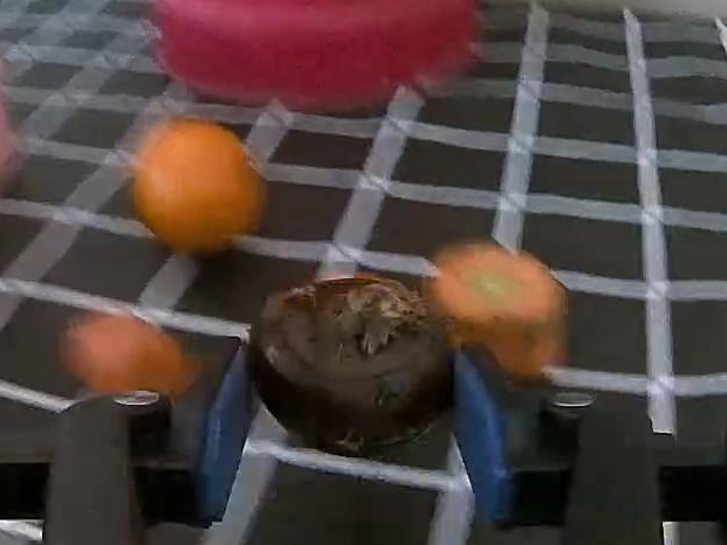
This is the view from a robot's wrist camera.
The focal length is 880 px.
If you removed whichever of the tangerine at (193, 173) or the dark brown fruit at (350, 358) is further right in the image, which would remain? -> the tangerine
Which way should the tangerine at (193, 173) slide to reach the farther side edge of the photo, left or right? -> right
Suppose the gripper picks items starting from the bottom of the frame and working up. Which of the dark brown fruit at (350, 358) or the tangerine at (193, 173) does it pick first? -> the dark brown fruit
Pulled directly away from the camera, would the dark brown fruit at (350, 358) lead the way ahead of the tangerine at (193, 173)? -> no
